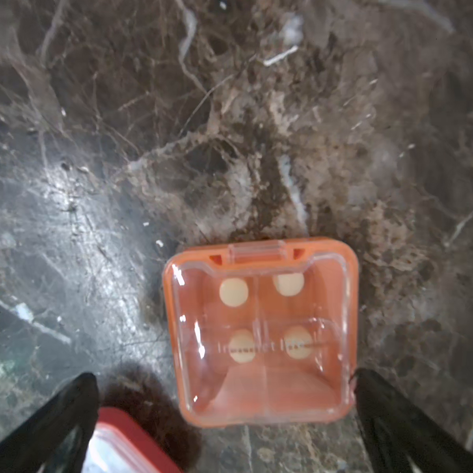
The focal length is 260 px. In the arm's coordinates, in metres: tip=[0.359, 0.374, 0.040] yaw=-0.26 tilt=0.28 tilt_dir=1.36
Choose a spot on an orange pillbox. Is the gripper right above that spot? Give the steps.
Orange pillbox: pixel (260, 331)
Going straight down, the gripper lands at: (228, 357)
Error right in the image ≈ 0.013 m
Error up in the image ≈ 0.011 m
Image right, in the arm's axes = (cos(yaw), sin(yaw)) = (cos(-0.26), sin(-0.26)) = (0.966, -0.257)
Image up, in the arm's axes = (-sin(yaw), cos(yaw)) = (0.257, 0.966)
Move = error right × image right + error up × image up = 0.013 × (0.966, -0.257) + 0.011 × (0.257, 0.966) = (0.015, 0.007) m
Target = tip + move = (0.359, 0.374) + (0.015, 0.007) = (0.374, 0.381) m
Distance to move = √(0.015² + 0.007²) = 0.017 m
Lined up (within 0.02 m)? 0.017 < 0.02, so yes
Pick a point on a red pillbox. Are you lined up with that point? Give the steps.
Red pillbox: pixel (127, 442)
Going straight down, the gripper lands at: (228, 357)
Error right in the image ≈ -0.042 m
Error up in the image ≈ -0.033 m
Image right, in the arm's axes = (cos(yaw), sin(yaw)) = (cos(-0.26), sin(-0.26)) = (0.966, -0.257)
Image up, in the arm's axes = (-sin(yaw), cos(yaw)) = (0.257, 0.966)
Move = error right × image right + error up × image up = -0.042 × (0.966, -0.257) + (-0.033) × (0.257, 0.966) = (-0.049, -0.021) m
Target = tip + move = (0.359, 0.374) + (-0.049, -0.021) = (0.310, 0.353) m
Distance to move = √((-0.049)² + (-0.021)²) = 0.053 m
Lined up (within 0.02 m)? 0.053 ≥ 0.02, so no
